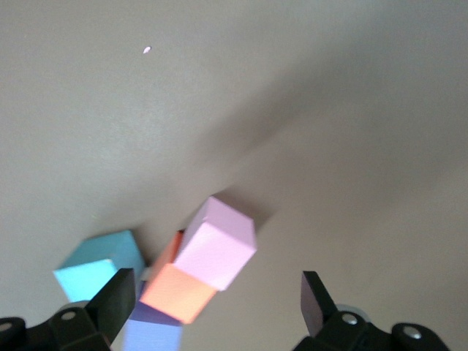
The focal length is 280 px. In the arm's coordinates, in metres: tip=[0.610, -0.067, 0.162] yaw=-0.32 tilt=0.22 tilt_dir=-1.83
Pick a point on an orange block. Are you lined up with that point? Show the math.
Orange block: at (178, 293)
Where the gripper would land: (224, 188)
Offset right in the picture ~ -0.049 m
Offset up in the picture ~ -0.092 m
Picture right, in the arm's axes = (cos(yaw), sin(yaw)) = (cos(-0.32), sin(-0.32)) = (0.949, -0.315)
Picture up, in the arm's axes = (-sin(yaw), cos(yaw)) = (0.315, 0.949)
Move = offset right * picture right + offset up * picture up = -0.049 * (0.949, -0.315) + (-0.092) * (0.315, 0.949) = (-0.075, -0.072) m
New position = tip + move = (0.610, -0.067) + (-0.075, -0.072) = (0.535, -0.139) m
Distance to move = sqrt((-0.075)**2 + (-0.072)**2) = 0.104 m
Lined up (within 0.02 m)? 0.104 >= 0.02, so no
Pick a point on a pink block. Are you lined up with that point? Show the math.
Pink block: at (215, 243)
Where the gripper would land: (224, 188)
Offset right in the picture ~ -0.009 m
Offset up in the picture ~ -0.034 m
Picture right, in the arm's axes = (cos(yaw), sin(yaw)) = (cos(-0.32), sin(-0.32)) = (0.949, -0.315)
Picture up, in the arm's axes = (-sin(yaw), cos(yaw)) = (0.315, 0.949)
Move = offset right * picture right + offset up * picture up = -0.009 * (0.949, -0.315) + (-0.034) * (0.315, 0.949) = (-0.019, -0.029) m
New position = tip + move = (0.610, -0.067) + (-0.019, -0.029) = (0.591, -0.096) m
Distance to move = sqrt((-0.019)**2 + (-0.029)**2) = 0.035 m
Lined up (within 0.02 m)? 0.035 >= 0.02, so no
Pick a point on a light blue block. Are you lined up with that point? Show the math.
Light blue block: at (99, 267)
Where the gripper would land: (224, 188)
Offset right in the picture ~ -0.128 m
Offset up in the picture ~ -0.060 m
Picture right, in the arm's axes = (cos(yaw), sin(yaw)) = (cos(-0.32), sin(-0.32)) = (0.949, -0.315)
Picture up, in the arm's axes = (-sin(yaw), cos(yaw)) = (0.315, 0.949)
Move = offset right * picture right + offset up * picture up = -0.128 * (0.949, -0.315) + (-0.060) * (0.315, 0.949) = (-0.140, -0.017) m
New position = tip + move = (0.610, -0.067) + (-0.140, -0.017) = (0.470, -0.084) m
Distance to move = sqrt((-0.140)**2 + (-0.017)**2) = 0.141 m
Lined up (within 0.02 m)? 0.141 >= 0.02, so no
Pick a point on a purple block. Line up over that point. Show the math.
Purple block: at (153, 333)
Where the gripper would land: (224, 188)
Offset right in the picture ~ -0.082 m
Offset up in the picture ~ -0.148 m
Picture right, in the arm's axes = (cos(yaw), sin(yaw)) = (cos(-0.32), sin(-0.32)) = (0.949, -0.315)
Picture up, in the arm's axes = (-sin(yaw), cos(yaw)) = (0.315, 0.949)
Move = offset right * picture right + offset up * picture up = -0.082 * (0.949, -0.315) + (-0.148) * (0.315, 0.949) = (-0.124, -0.115) m
New position = tip + move = (0.610, -0.067) + (-0.124, -0.115) = (0.486, -0.182) m
Distance to move = sqrt((-0.124)**2 + (-0.115)**2) = 0.169 m
Lined up to begin with (within 0.02 m)? 0.169 >= 0.02, so no
